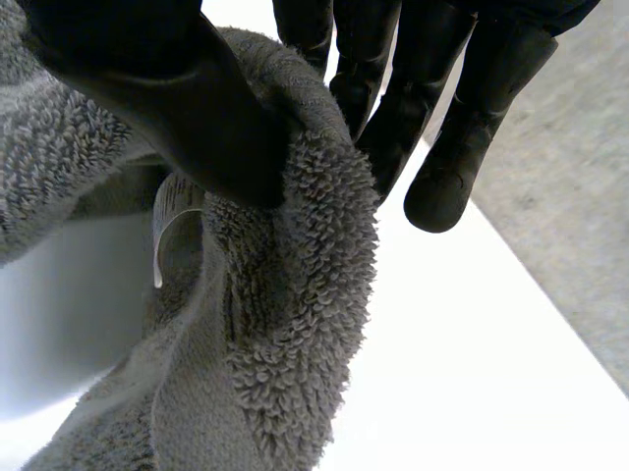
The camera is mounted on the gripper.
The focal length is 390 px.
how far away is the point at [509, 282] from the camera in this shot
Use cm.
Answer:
61.1
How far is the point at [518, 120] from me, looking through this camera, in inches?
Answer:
24.4
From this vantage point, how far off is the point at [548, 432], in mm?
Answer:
460
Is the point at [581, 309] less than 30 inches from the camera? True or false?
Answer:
true
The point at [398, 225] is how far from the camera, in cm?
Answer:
55.0
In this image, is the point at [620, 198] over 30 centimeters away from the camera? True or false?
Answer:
true
